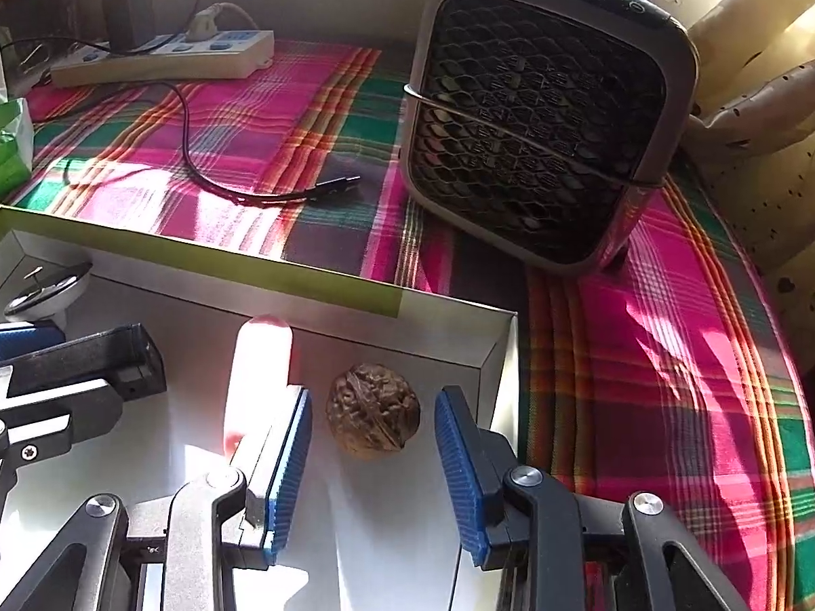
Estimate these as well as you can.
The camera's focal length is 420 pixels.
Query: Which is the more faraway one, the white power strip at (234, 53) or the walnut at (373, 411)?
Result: Farther: the white power strip
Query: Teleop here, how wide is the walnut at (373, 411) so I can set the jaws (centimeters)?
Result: Probably around 2.7 centimeters.
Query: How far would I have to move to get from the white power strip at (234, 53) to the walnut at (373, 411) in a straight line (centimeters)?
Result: Estimated: 31.9 centimeters.
